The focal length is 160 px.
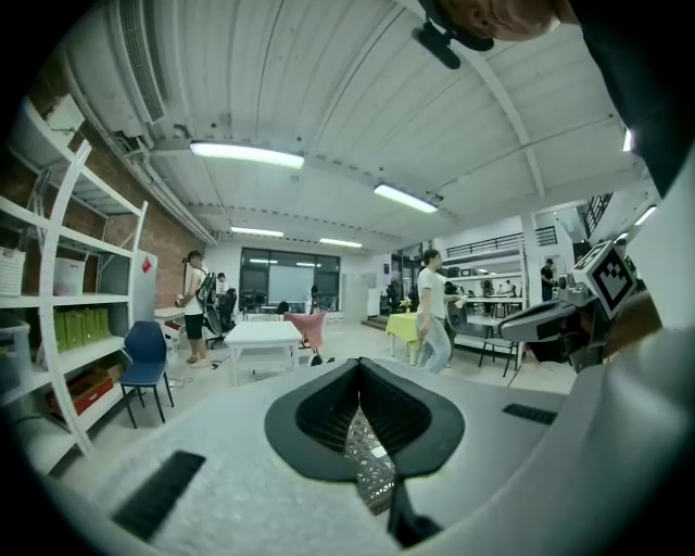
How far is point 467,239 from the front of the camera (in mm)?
4522

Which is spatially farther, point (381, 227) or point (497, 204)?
point (381, 227)

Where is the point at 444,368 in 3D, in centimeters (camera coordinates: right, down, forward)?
(133.6, 133.0, 203.9)

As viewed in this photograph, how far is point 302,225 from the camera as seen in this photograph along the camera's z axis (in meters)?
3.543

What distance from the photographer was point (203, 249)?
3706mm

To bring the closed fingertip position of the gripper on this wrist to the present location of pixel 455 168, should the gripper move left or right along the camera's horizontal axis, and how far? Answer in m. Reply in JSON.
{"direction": "right", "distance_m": 1.411}

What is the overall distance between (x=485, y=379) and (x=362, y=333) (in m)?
3.032

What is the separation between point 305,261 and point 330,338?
8.703 ft

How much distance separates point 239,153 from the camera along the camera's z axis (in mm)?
1173

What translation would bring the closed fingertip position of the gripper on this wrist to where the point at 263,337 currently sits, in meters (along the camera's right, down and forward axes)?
(-0.726, 0.421, 1.063)

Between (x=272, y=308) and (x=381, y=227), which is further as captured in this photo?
(x=272, y=308)

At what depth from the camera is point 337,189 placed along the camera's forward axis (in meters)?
2.517

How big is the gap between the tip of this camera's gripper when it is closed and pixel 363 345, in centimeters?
339.5

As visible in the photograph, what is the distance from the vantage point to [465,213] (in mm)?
2962

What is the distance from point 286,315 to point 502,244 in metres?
5.562

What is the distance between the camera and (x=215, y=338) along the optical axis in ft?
8.866

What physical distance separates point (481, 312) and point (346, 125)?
3.677 meters

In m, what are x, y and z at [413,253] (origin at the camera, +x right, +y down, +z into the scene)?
(2.081, -0.851, 5.474)

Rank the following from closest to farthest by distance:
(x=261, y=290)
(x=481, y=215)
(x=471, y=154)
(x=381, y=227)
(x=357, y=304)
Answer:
(x=471, y=154)
(x=481, y=215)
(x=381, y=227)
(x=261, y=290)
(x=357, y=304)

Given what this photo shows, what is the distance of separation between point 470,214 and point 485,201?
58.2 cm

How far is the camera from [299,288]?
16.732 ft

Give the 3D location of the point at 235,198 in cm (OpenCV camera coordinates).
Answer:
(-224.1, -151.8, 253.7)

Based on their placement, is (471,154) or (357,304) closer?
(471,154)

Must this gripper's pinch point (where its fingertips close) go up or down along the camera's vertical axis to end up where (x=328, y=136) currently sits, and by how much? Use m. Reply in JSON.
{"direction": "up", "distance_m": 1.648}

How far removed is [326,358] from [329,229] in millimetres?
2832

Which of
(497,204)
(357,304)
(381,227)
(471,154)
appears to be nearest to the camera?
(471,154)

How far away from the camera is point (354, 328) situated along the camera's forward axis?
15.654ft
